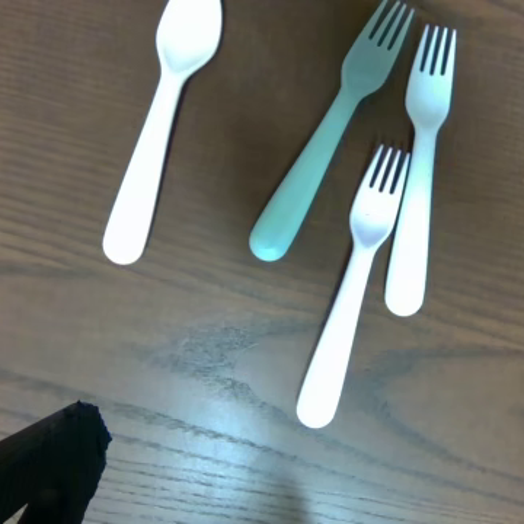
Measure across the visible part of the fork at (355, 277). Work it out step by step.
Actual span ≈ 16.3 cm
Edge pixels: (313, 426), (392, 149)
Span in the image = √((392 - 313)² + (426 - 149)²) = 288 px
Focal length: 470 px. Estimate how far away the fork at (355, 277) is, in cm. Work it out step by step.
Depth = focal length · actual span / span in the image = 470 · 16.3 / 288 = 26.6 cm
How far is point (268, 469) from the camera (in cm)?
26.8
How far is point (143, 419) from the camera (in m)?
0.263
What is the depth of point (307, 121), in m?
0.268
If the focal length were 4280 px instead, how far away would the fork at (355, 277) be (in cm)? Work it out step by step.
Depth = focal length · actual span / span in the image = 4280 · 16.3 / 288 = 242.2 cm
